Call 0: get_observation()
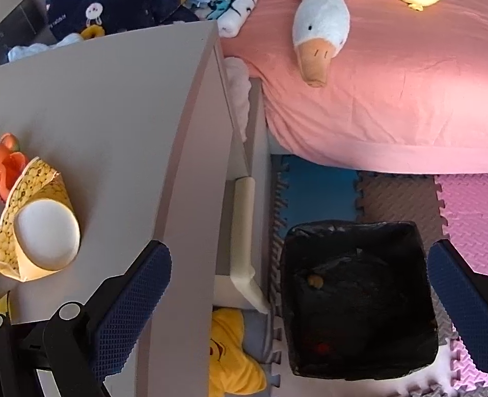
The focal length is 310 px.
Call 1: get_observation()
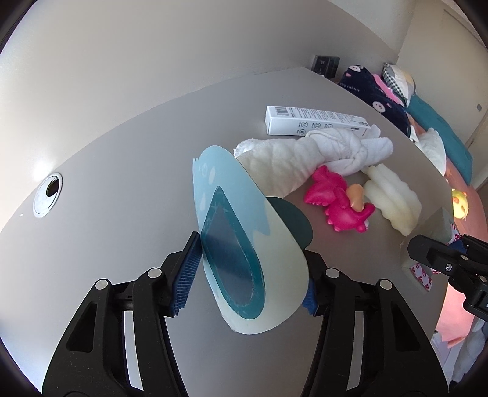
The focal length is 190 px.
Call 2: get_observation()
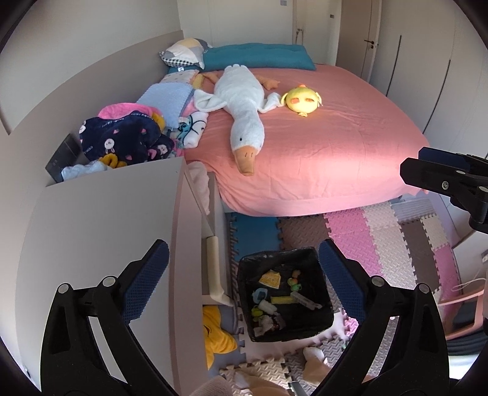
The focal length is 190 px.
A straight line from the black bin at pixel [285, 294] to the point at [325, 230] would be 43.8 centimeters long.
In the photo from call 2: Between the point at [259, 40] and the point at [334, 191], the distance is 250.5 centimeters.
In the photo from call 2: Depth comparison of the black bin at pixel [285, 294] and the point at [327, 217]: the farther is the point at [327, 217].
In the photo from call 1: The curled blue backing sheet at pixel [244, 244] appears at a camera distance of 7.3 centimeters.
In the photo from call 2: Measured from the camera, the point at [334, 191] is 87.4 centimeters away.
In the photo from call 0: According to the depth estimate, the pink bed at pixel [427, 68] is 62.9 centimeters from the camera.
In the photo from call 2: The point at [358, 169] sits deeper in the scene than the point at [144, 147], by 30.2 centimeters.
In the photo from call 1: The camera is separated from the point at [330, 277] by 6.8 centimeters.
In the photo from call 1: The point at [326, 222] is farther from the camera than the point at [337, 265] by 2.2 centimeters.
